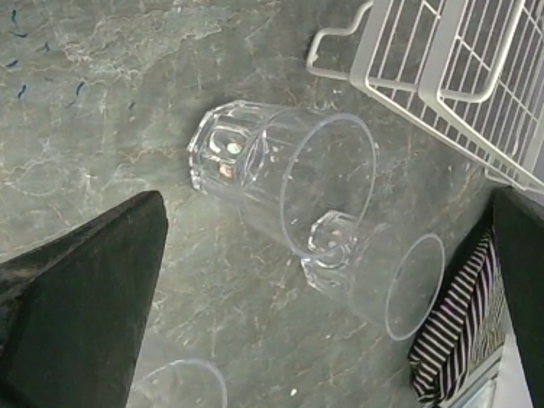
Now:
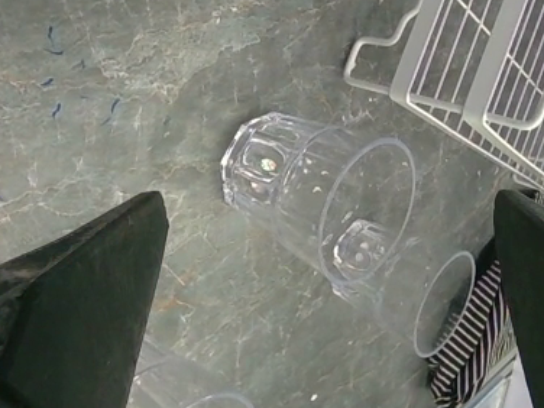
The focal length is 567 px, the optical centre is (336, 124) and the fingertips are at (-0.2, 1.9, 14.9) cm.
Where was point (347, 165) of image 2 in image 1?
[303, 142]
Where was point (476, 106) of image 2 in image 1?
[430, 83]
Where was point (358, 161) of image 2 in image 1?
[316, 135]
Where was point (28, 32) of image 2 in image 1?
out of view
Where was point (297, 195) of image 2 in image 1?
[266, 182]
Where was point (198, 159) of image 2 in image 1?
[165, 145]
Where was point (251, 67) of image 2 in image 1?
[213, 55]
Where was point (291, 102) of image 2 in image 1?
[255, 91]
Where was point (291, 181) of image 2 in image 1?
[258, 167]
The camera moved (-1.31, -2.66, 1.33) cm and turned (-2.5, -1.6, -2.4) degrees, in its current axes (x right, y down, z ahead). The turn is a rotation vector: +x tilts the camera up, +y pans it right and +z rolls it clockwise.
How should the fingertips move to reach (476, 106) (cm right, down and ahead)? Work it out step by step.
Same point in image 1: (430, 83)
Lens distortion: small
Without the rotation = (430, 83) rotated by (2.5, 1.6, 2.4) degrees = (449, 62)
Parallax in y = 62 - 106 = -44 px
Pixels from centre = 62 - 124 = -62 px
Depth = (focal length * move down - pixels from centre * move ahead) / parallax = (567 * (-2.66) - (-62) * 1.33) / (-44) = (-1508.22 - (-82.46)) / (-44) = -1425.76 / (-44) = 32.4 cm
Right of the camera = (x - centre x) * depth / focal length = (476 - 336) * 32.4 / 567 = 8.0 cm
Down from the camera = (y - centre y) * depth / focal length = (106 - 124) * 32.4 / 567 = -1.0 cm
Offset = (right, down, depth) - fingertips = (8.0, -1.0, 32.4) - (-0.2, 1.9, 14.9) = (8.2, -2.9, 17.5) cm
Between the fingers? no
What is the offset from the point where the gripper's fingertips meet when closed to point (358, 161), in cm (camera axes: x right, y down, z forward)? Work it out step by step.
Same point in image 1: (316, 135)
Lens distortion: small
Without the rotation = (316, 135) rotated by (2.5, 1.6, 2.4) degrees = (332, 110)
Parallax in y = 110 - 161 = -51 px
Pixels from centre = 110 - 124 = -14 px
Depth = (focal length * move down - pixels from centre * move ahead) / parallax = (567 * (-2.66) - (-14) * 1.33) / (-51) = (-1508.22 - (-18.62)) / (-51) = -1489.6 / (-51) = 29.2 cm
Right of the camera = (x - centre x) * depth / focal length = (358 - 336) * 29.2 / 567 = 1.1 cm
Down from the camera = (y - centre y) * depth / focal length = (161 - 124) * 29.2 / 567 = 1.9 cm
Offset = (right, down, depth) - fingertips = (1.1, 1.9, 29.2) - (-0.2, 1.9, 14.9) = (1.3, 0.0, 14.3) cm
Between the fingers? no
